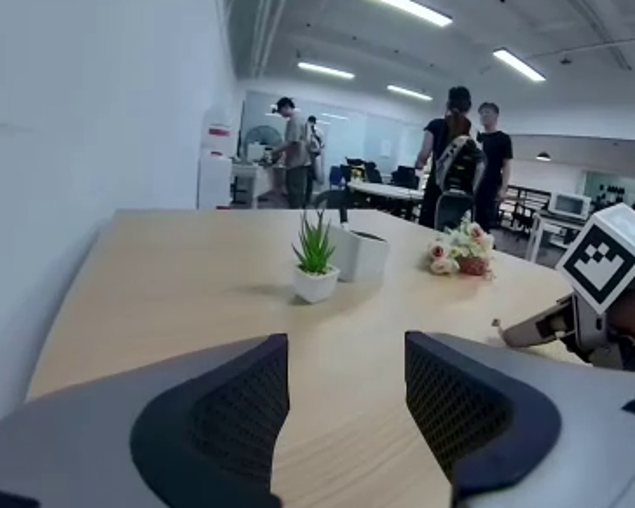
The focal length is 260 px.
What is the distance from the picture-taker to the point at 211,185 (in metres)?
2.426

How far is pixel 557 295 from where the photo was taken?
0.442m

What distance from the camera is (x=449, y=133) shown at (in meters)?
1.598

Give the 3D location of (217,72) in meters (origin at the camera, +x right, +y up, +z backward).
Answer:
(-1.199, 2.000, -2.481)

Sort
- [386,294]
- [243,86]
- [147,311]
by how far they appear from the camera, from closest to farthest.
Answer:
1. [147,311]
2. [386,294]
3. [243,86]

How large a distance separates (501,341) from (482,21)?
4866 mm

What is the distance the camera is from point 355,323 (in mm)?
352

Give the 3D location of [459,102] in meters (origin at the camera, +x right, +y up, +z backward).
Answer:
(0.986, 1.036, -1.471)

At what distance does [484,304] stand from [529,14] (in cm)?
458.2

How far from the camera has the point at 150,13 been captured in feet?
2.115

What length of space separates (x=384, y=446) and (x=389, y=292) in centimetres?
27.9

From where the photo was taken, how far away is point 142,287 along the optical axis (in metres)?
0.361

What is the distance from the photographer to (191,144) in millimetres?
1844

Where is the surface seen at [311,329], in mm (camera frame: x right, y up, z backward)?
(-8, -94, -334)

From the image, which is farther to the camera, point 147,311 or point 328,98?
point 328,98

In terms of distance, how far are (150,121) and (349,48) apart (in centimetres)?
506.2

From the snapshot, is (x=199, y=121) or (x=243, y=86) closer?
(x=199, y=121)

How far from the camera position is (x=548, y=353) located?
11.09 inches

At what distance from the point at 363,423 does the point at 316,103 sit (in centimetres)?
534.4

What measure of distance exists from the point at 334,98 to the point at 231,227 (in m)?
4.952

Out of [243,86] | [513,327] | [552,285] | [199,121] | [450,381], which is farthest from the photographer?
[243,86]

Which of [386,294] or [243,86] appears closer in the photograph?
[386,294]

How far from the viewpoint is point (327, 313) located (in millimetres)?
371
